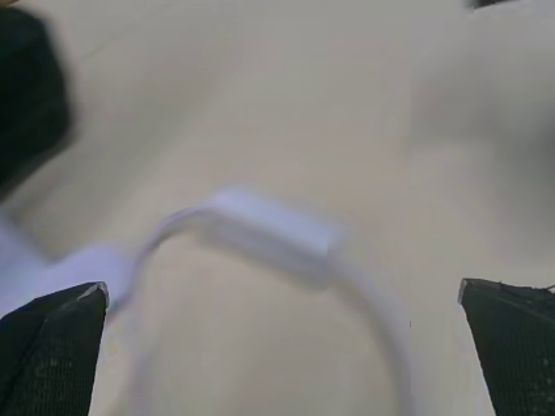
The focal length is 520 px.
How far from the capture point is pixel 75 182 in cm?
25.8

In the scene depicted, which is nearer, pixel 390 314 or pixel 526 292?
pixel 526 292

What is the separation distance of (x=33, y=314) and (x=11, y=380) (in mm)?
15

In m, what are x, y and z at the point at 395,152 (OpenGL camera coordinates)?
(0.061, 0.028, -0.275)

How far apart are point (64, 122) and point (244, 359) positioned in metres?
0.168

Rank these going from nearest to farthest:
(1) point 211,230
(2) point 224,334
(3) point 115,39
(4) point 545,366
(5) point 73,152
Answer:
(4) point 545,366 → (2) point 224,334 → (1) point 211,230 → (5) point 73,152 → (3) point 115,39

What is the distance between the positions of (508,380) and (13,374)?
0.250ft

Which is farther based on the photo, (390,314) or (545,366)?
(390,314)

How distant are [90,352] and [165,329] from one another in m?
0.104

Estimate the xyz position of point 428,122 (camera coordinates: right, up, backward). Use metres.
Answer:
(0.084, 0.047, -0.297)

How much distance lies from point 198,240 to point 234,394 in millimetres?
77

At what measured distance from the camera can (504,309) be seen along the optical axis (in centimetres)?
8.8

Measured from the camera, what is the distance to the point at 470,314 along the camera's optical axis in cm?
10.1

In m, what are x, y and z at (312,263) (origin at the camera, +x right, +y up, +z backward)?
(0.013, -0.021, -0.196)

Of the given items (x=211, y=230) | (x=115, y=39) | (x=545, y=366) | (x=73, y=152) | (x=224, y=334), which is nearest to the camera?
(x=545, y=366)

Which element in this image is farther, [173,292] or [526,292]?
[173,292]

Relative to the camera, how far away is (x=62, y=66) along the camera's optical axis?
259 mm

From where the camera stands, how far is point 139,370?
0.177 m

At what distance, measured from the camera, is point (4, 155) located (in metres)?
0.235

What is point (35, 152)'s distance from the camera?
0.259 meters

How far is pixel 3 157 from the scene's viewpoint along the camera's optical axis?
0.774 feet

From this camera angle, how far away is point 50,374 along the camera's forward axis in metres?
0.070

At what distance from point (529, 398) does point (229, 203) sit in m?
0.144
